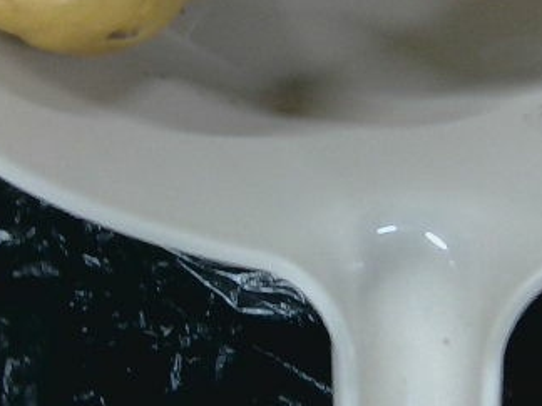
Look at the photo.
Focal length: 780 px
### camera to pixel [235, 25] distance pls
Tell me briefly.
Somewhere near 7.5 inches.

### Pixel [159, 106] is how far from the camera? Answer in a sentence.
It's 7.1 inches away.

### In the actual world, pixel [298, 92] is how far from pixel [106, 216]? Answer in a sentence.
My estimate is 2.6 inches.

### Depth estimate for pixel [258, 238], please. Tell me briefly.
Roughly 5.7 inches from the viewpoint.

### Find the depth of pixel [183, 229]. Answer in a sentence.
Its depth is about 5.6 inches.

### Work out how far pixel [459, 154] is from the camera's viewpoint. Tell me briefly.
About 6.5 inches.

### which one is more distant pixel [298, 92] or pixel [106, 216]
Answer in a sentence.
The farther one is pixel [298, 92].

